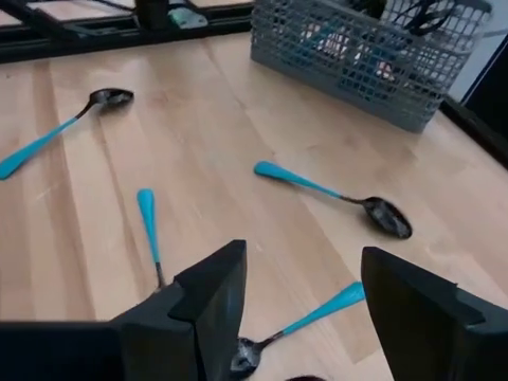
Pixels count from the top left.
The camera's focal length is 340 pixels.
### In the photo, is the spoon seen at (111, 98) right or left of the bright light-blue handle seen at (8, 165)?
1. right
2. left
1

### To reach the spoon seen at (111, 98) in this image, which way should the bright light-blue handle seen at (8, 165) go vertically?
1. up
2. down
1

